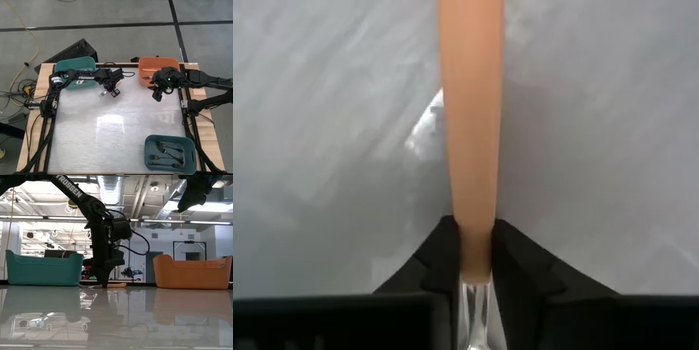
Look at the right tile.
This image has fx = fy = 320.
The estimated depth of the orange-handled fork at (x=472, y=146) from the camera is 83 millimeters.
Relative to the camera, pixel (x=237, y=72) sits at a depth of 105 millimeters.
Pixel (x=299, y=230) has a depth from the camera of 112 millimeters.
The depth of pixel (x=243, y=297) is 118 millimeters.
